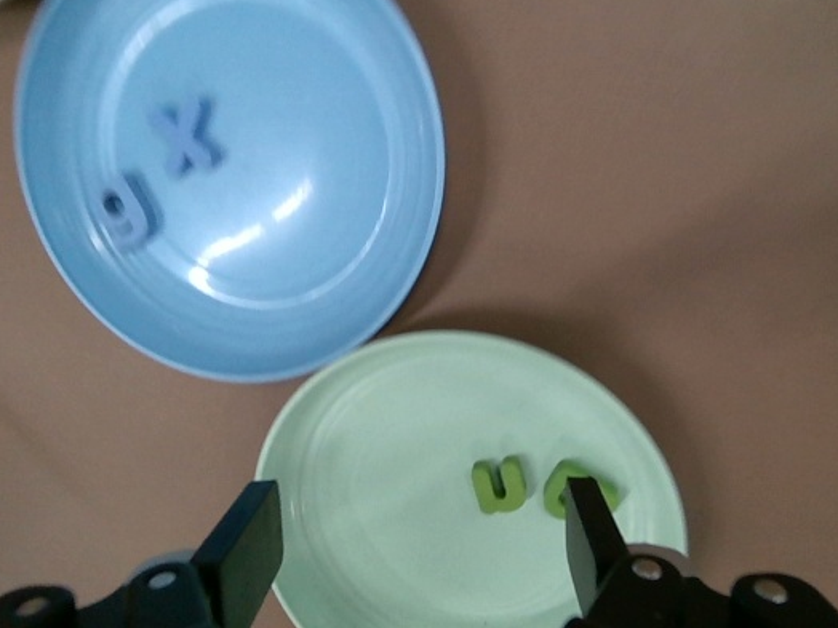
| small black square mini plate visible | No |
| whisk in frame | No |
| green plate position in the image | (365, 476) |
